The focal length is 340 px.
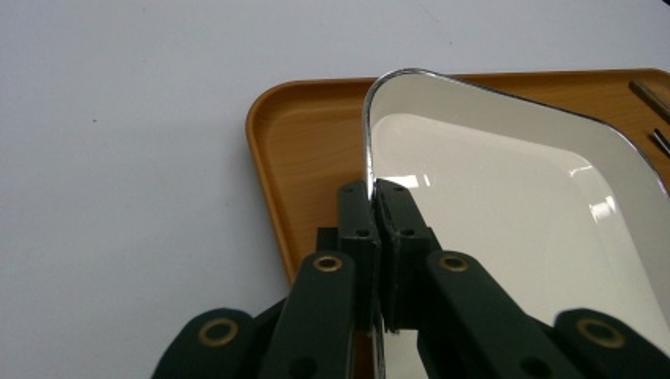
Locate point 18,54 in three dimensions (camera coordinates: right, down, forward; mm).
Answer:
(-147, -62, 158)

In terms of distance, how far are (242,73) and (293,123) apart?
4.6 cm

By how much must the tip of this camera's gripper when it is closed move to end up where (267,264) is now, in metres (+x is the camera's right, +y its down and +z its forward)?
(-0.035, 0.021, 0.016)

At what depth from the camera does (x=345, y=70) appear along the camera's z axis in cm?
20.9

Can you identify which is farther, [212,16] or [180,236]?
[212,16]

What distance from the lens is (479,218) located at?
16.4 cm

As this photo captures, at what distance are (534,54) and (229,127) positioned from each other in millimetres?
261

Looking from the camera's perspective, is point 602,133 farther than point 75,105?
Yes

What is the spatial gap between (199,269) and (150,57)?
0.121m

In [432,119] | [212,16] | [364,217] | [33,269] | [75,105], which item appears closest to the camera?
[364,217]

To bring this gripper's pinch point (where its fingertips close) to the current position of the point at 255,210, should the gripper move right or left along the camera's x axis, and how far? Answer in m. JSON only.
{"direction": "left", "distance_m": 0.043}

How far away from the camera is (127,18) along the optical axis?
7.47 inches

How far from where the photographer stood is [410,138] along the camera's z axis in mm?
175

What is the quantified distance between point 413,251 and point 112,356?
95 millimetres

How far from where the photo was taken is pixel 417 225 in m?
0.085

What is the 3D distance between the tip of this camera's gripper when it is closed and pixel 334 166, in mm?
52

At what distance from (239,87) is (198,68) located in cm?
2.4

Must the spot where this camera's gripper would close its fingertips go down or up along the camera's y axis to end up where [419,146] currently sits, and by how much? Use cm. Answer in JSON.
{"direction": "up", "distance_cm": 2.9}

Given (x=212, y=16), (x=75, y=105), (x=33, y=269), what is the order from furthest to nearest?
1. (x=212, y=16)
2. (x=75, y=105)
3. (x=33, y=269)

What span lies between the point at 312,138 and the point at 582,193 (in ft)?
0.499

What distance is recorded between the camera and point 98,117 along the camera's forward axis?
5.87 inches

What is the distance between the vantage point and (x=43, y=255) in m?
0.114

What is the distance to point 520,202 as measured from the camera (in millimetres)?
175

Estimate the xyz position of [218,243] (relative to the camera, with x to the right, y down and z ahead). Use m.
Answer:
(-0.044, 0.021, 0.130)

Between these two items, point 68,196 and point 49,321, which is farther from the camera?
point 68,196

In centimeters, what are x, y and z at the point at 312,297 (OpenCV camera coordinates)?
(-0.4, 2.0, 6.3)

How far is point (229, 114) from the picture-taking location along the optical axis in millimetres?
168
